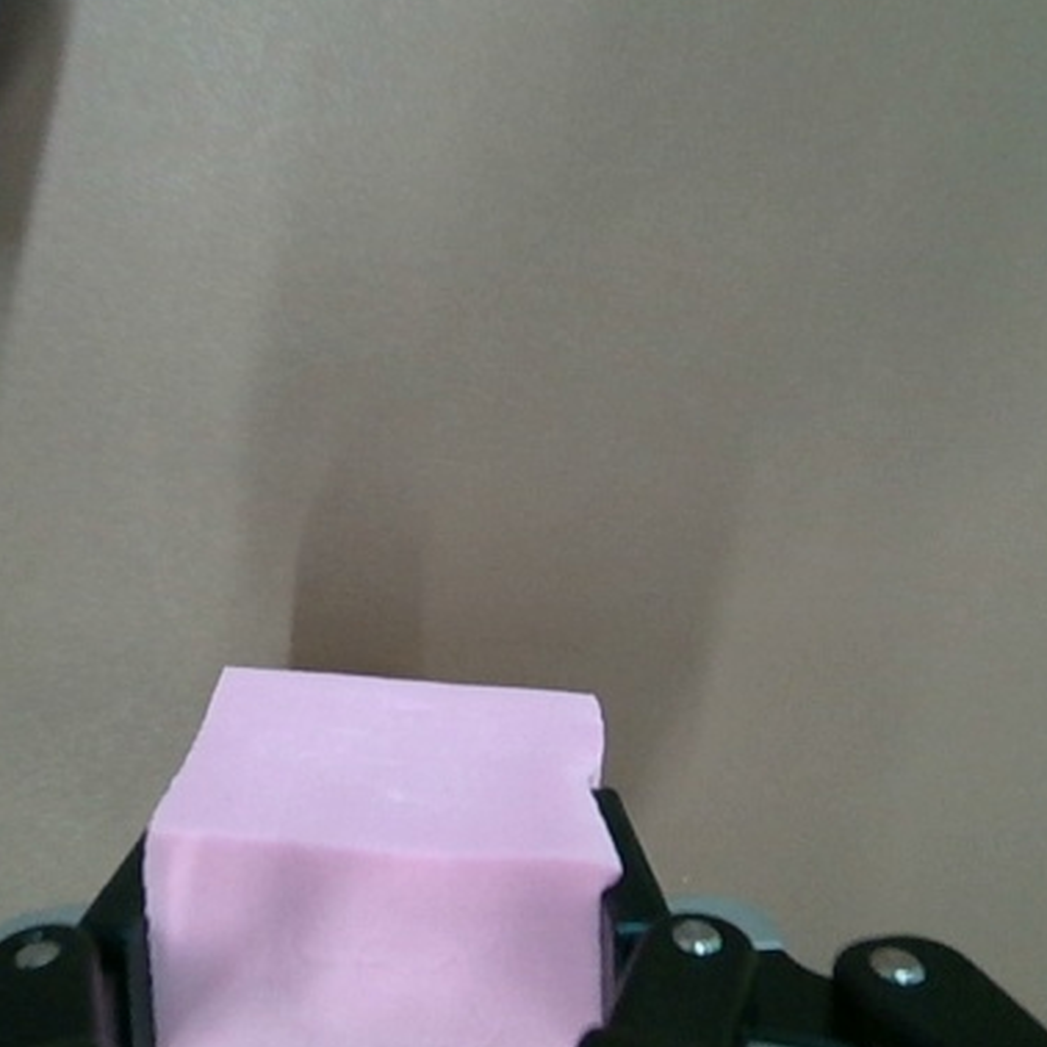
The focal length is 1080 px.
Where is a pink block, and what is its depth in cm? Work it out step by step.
Position in the image: (380, 865)
Edge pixels: (148, 889), (605, 889)
Apparent span = 605 − 148 = 457 px
Physical span ≈ 5.3 cm
Distance from the camera = focal length × physical span ÷ apparent span = 1080 × 5.3 ÷ 457 = 12.5 cm
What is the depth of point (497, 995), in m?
0.12
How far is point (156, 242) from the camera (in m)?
0.20
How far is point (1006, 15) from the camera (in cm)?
20.0
